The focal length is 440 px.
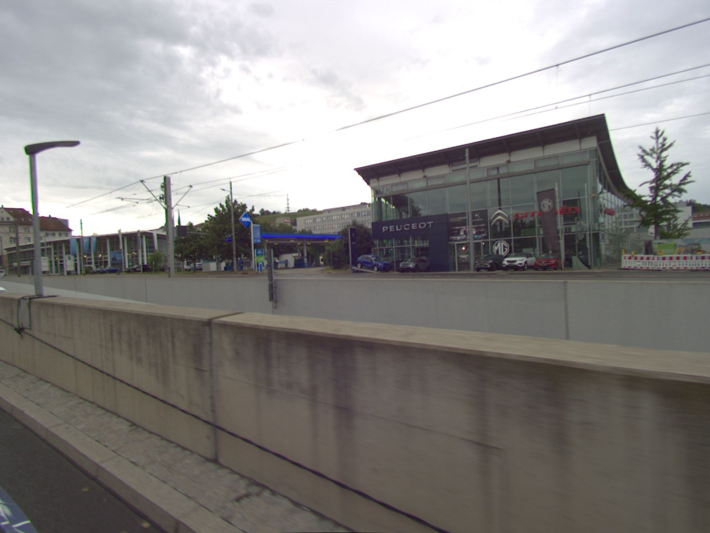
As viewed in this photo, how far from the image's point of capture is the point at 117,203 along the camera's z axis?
1083 inches

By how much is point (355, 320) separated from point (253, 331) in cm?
532

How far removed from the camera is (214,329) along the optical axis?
19218 millimetres

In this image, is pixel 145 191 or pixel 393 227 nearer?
pixel 145 191

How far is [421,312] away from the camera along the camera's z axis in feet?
41.7

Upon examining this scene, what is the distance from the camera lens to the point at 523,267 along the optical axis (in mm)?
37517

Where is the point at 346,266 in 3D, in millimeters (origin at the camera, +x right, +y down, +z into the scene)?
(-1078, -40, 55145)

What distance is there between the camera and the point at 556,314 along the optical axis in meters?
10.5

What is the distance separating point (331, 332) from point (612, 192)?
41932 millimetres

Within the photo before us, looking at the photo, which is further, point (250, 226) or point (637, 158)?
point (250, 226)

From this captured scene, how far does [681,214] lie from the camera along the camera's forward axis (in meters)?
41.8

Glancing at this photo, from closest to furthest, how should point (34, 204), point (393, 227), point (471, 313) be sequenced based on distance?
point (34, 204), point (471, 313), point (393, 227)

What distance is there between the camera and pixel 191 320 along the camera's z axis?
20.3 m

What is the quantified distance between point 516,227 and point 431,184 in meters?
10.3

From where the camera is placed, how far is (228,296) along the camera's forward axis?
18.5 meters

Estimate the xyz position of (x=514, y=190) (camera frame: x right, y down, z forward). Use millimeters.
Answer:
(16915, -7830, 47679)

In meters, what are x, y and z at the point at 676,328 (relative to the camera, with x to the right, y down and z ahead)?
(6.39, 1.20, 9.11)

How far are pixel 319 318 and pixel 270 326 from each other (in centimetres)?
266

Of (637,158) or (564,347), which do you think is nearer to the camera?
(564,347)

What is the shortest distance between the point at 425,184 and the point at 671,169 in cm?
2197

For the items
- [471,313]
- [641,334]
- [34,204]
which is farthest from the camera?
[471,313]

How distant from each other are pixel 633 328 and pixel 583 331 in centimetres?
93

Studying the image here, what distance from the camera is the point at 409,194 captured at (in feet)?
161
